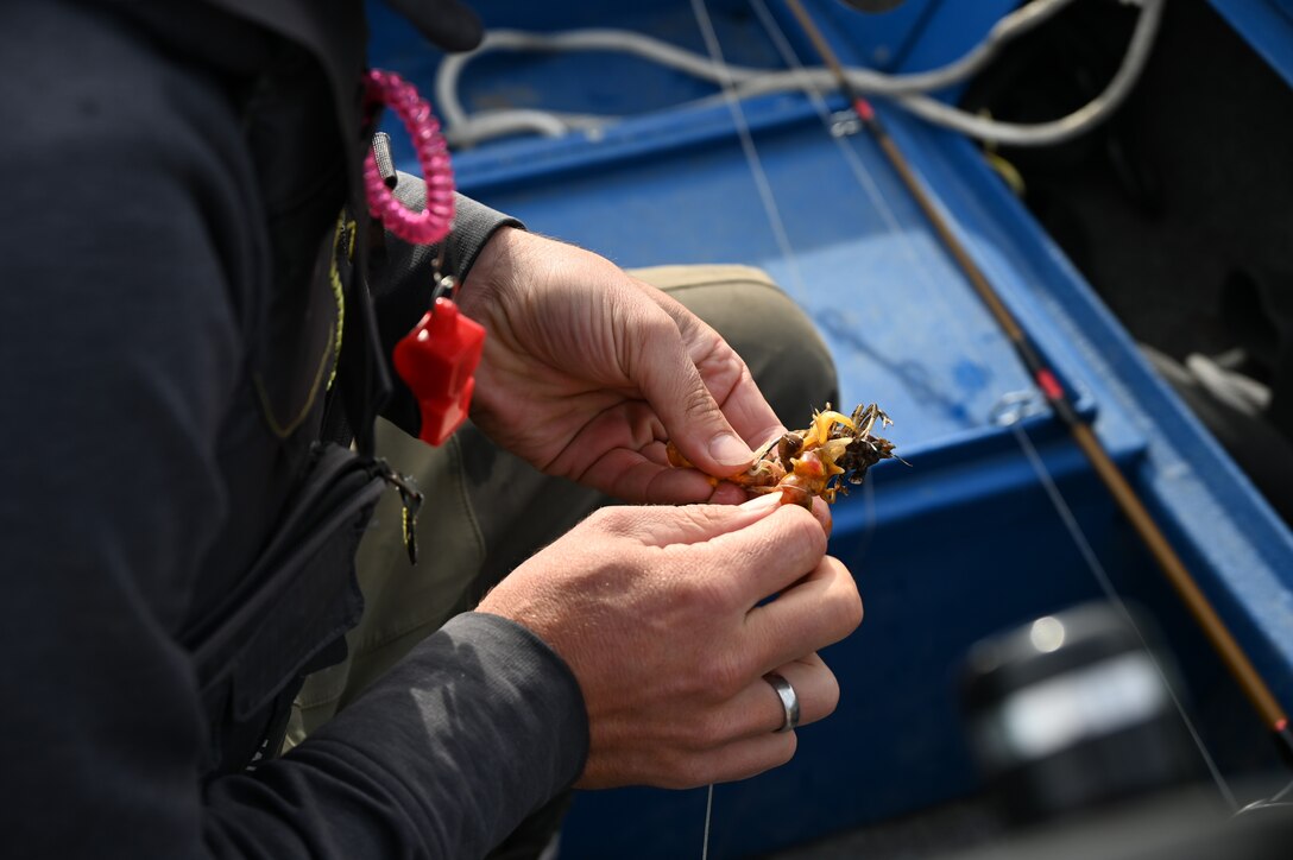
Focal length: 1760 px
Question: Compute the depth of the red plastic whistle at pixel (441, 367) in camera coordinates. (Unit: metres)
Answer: Roughly 0.605 m from the viewpoint.

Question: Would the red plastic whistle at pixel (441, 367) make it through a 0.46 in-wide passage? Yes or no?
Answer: No.

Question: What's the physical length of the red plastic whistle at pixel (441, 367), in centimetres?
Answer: Maybe 5.0 cm.

